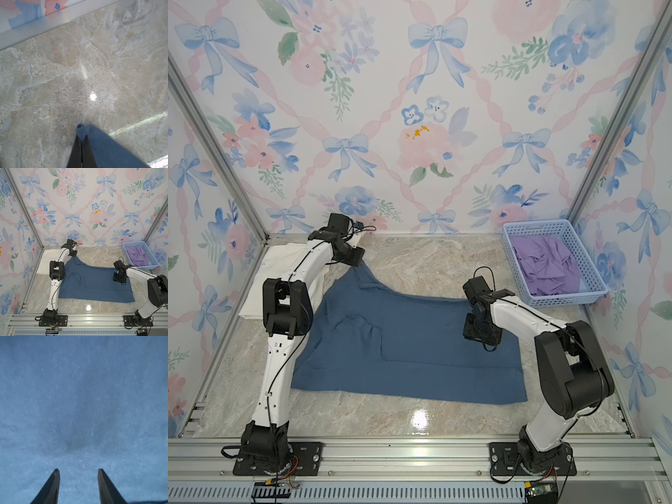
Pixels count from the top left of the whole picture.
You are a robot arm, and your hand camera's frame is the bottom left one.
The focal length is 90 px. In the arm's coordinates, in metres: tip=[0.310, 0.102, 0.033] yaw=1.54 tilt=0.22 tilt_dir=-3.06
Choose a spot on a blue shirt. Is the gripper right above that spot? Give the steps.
Blue shirt: at (82, 401)
Where the gripper would land: (81, 459)
Gap right in the image ≈ 0.000 m
Gap up in the image ≈ 0.066 m
Image right, in the arm's axes = (cos(yaw), sin(yaw)) = (cos(1.54), sin(1.54)) = (0.031, 1.000)
Image up, in the arm's axes = (-sin(yaw), cos(yaw)) = (-1.000, 0.031)
Move = gap right × image right + gap up × image up = 0.000 × (0.031, 1.000) + 0.066 × (-1.000, 0.031) = (-0.066, 0.002) m
Goal = tip + move = (0.310, 0.102) + (-0.066, 0.002) = (0.244, 0.104) m
Distance to move = √((-0.066)² + 0.002²) = 0.066 m
Lined up (within 0.02 m)? 0.066 ≥ 0.02, so no
